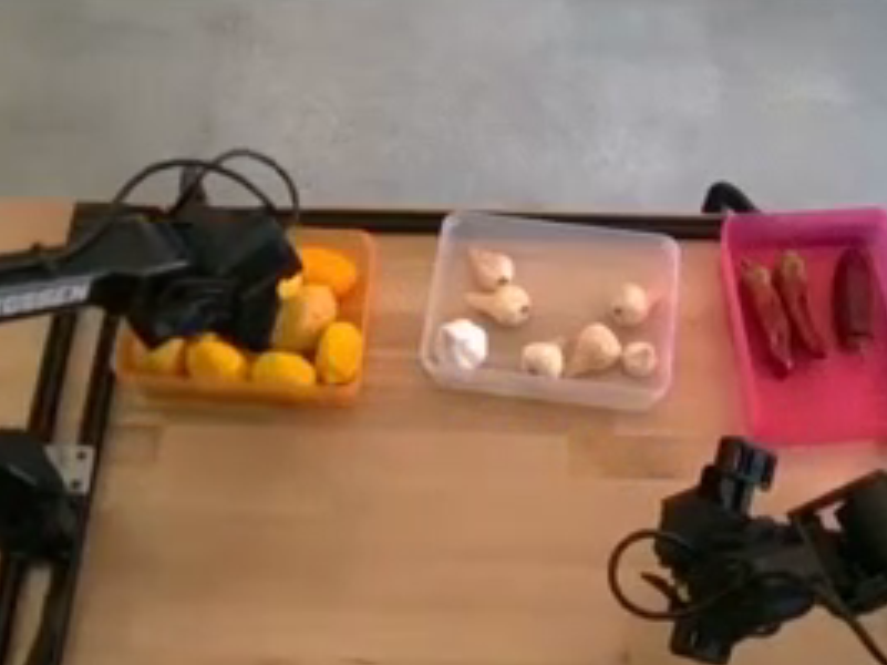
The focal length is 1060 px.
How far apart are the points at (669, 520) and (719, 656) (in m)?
0.122
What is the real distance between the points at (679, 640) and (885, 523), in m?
0.201
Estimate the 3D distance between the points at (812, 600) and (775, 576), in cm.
5.0
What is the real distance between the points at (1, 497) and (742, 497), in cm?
62.3
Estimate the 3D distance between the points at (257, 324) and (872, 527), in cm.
58.4
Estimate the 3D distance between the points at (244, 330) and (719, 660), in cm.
52.2
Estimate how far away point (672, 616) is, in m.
0.841
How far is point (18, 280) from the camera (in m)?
0.744
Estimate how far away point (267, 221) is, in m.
0.880
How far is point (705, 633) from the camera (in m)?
0.827
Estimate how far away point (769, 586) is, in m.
0.691
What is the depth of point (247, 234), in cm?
87.9
